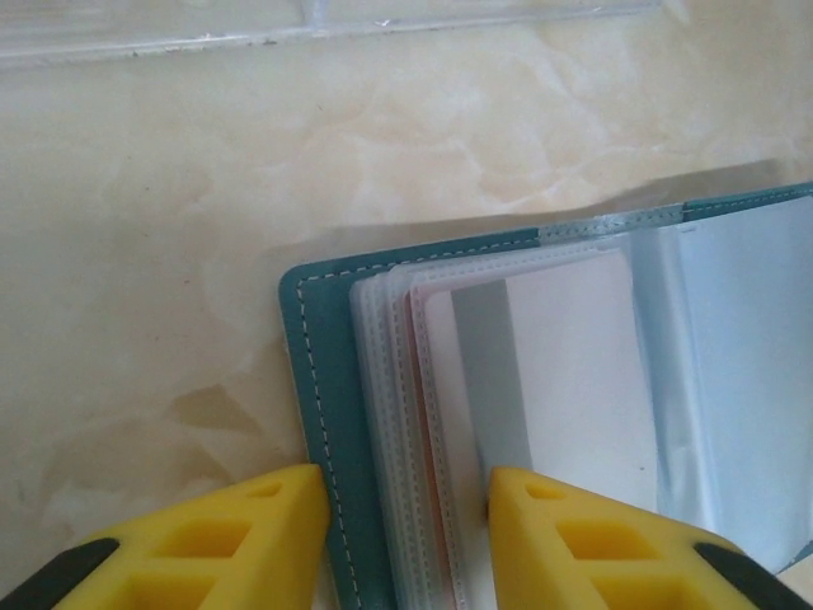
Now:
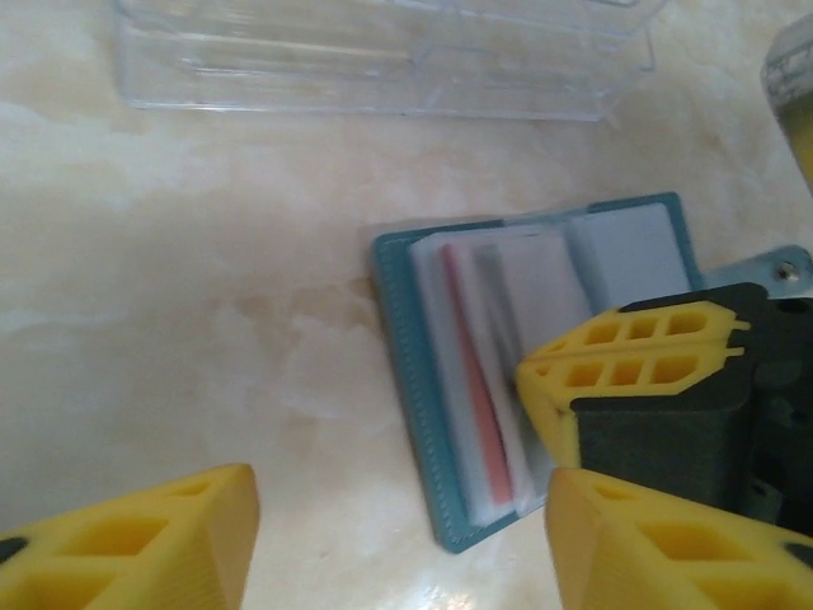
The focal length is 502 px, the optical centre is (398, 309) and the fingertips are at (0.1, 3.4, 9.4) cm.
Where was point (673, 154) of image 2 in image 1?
[778, 59]
